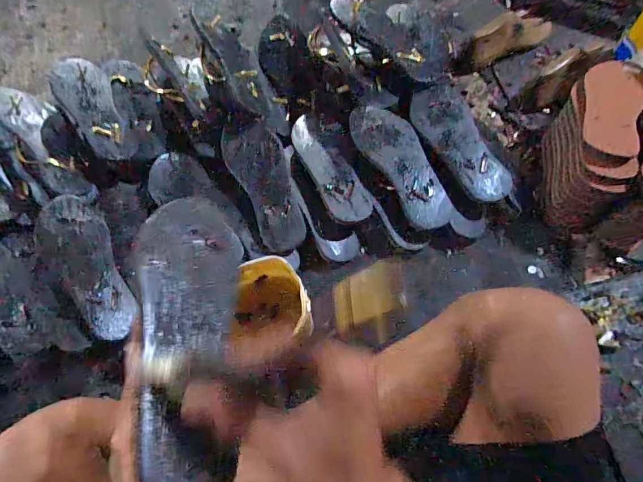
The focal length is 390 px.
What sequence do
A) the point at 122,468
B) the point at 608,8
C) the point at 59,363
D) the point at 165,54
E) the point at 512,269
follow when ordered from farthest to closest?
1. the point at 608,8
2. the point at 165,54
3. the point at 512,269
4. the point at 59,363
5. the point at 122,468

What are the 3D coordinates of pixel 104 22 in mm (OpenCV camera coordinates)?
(-539, -542, 941)

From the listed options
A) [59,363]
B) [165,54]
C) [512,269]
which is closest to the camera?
[59,363]

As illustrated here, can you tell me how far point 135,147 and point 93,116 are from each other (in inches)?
3.37

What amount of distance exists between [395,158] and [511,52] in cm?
39.5

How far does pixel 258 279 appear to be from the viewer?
20.38 inches

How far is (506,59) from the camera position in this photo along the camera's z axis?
0.81 meters

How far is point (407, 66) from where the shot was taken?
697 mm

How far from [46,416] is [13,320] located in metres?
0.26

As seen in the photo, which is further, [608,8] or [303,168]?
[608,8]

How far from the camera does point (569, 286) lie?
59.4 cm

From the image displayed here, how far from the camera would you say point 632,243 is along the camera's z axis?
592 millimetres

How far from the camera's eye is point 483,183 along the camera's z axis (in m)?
0.62

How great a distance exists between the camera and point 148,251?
605 millimetres

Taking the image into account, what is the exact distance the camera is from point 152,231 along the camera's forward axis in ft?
2.04

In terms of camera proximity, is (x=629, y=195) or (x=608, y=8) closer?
(x=629, y=195)

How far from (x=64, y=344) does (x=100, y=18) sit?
828 mm

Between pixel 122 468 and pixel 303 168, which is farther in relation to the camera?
pixel 303 168

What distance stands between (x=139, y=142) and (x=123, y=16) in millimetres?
507

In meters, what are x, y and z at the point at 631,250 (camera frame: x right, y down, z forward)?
(0.451, 0.013, 0.600)

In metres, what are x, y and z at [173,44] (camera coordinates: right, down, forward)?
(-0.348, -0.462, 0.902)

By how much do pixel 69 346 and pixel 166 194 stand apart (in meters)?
0.27

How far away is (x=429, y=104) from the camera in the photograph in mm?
672
